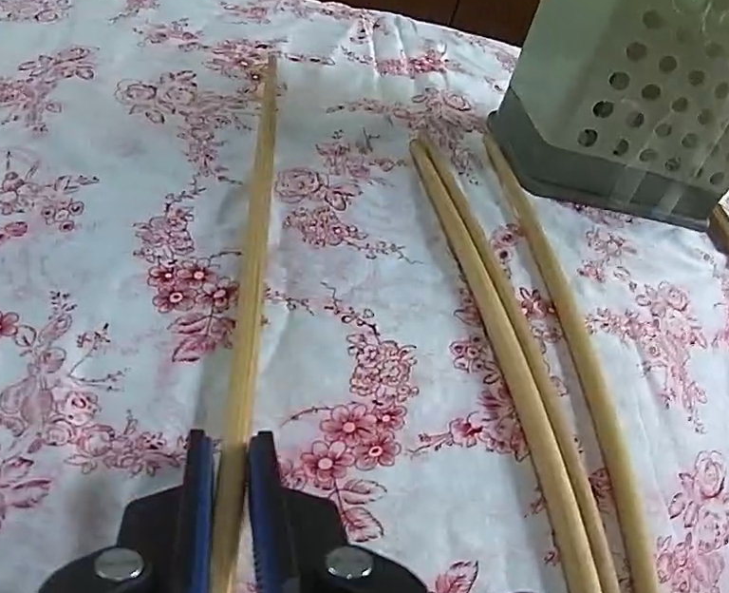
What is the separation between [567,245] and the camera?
0.713 ft

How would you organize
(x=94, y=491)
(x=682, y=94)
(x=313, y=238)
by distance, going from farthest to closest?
1. (x=682, y=94)
2. (x=313, y=238)
3. (x=94, y=491)

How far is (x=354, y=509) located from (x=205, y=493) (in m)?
0.044

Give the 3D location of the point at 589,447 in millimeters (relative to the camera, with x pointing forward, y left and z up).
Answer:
(159, -68, -42)

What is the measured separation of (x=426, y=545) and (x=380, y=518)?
0.013m

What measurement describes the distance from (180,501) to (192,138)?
5.66 inches

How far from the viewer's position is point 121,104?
0.201m

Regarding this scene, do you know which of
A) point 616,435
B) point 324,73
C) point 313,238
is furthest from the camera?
point 324,73

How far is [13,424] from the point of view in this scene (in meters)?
0.113

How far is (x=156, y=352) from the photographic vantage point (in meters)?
0.138

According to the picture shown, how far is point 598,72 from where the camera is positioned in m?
0.195

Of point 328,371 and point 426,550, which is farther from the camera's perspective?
point 328,371

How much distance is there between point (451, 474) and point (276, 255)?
3.16 inches

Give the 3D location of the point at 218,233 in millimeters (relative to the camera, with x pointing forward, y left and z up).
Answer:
(170, 43, 19)

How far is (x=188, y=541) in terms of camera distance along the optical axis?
79mm

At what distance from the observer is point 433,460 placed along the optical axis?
0.142 m

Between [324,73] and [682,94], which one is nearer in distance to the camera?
[682,94]

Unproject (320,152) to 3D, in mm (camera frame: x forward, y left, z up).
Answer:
(210, 15, 53)

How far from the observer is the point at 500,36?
4.581ft

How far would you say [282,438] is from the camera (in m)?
0.134

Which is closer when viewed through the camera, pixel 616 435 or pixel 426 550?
pixel 426 550

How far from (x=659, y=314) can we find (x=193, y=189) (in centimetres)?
17.9

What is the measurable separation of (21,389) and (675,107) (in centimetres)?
25.2
